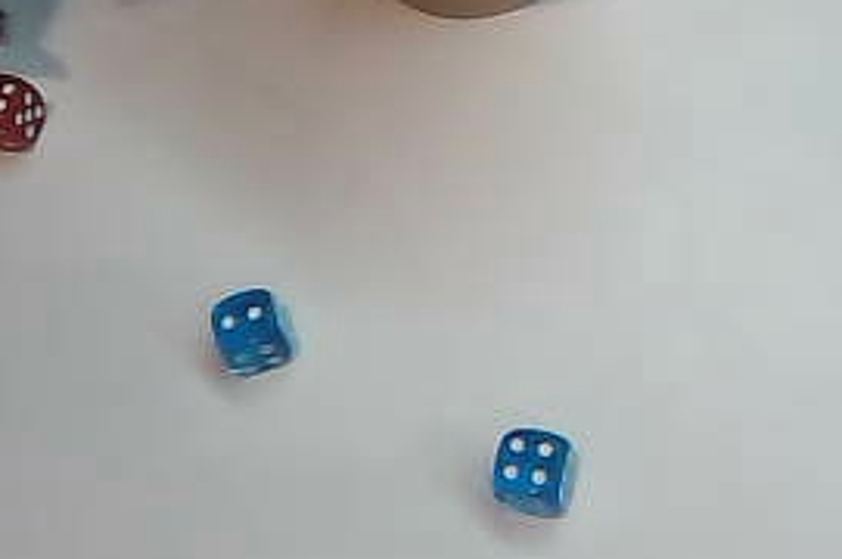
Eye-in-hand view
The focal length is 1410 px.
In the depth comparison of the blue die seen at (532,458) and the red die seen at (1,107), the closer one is the blue die.
